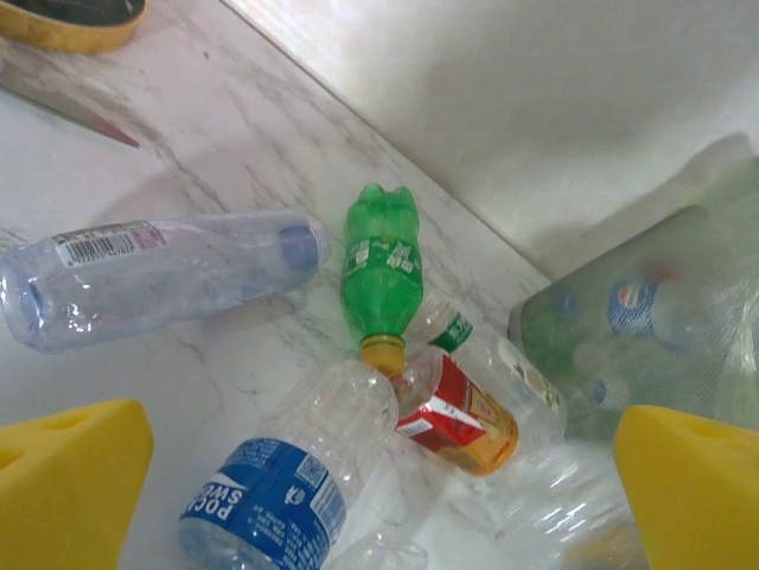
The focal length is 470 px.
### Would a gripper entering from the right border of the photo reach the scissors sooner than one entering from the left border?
No

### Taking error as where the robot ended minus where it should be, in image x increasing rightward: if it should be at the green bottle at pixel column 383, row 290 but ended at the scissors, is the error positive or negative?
Negative

